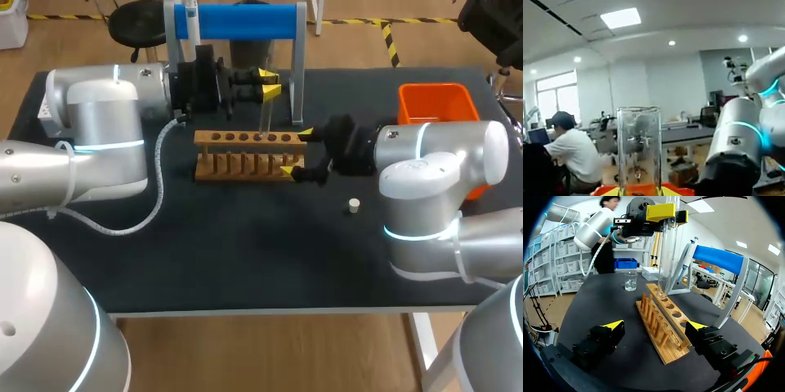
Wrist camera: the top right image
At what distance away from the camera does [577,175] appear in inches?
63.76

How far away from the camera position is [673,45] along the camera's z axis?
469.4 centimetres

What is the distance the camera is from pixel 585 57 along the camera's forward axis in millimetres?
4502

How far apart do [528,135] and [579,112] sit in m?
3.332

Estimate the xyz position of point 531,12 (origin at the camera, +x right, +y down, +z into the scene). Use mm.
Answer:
(-1681, -1272, 2151)

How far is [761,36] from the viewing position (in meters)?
4.285

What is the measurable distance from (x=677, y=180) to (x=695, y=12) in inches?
109.24

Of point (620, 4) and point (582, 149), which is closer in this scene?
point (582, 149)

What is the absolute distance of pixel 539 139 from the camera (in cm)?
193.6

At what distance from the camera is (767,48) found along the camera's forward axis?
5.308 metres

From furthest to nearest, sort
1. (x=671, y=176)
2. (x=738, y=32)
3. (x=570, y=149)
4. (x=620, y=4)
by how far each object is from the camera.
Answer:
1. (x=738, y=32)
2. (x=620, y=4)
3. (x=671, y=176)
4. (x=570, y=149)

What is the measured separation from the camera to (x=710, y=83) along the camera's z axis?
5.294 metres

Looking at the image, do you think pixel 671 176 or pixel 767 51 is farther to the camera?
pixel 767 51

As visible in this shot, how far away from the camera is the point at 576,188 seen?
159.9 cm

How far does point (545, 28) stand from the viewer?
2764mm

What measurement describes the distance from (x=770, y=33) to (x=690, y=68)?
2407 mm

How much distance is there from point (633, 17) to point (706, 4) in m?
1.256

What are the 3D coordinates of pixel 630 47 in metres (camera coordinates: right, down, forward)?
(-0.523, -1.195, 4.472)

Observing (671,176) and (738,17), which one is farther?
(738,17)

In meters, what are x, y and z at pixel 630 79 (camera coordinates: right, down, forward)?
(-0.635, -0.522, 5.221)

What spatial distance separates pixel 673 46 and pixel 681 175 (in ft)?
11.253

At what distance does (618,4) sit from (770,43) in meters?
4.460

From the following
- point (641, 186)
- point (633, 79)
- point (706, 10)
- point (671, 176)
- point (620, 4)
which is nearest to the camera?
point (641, 186)
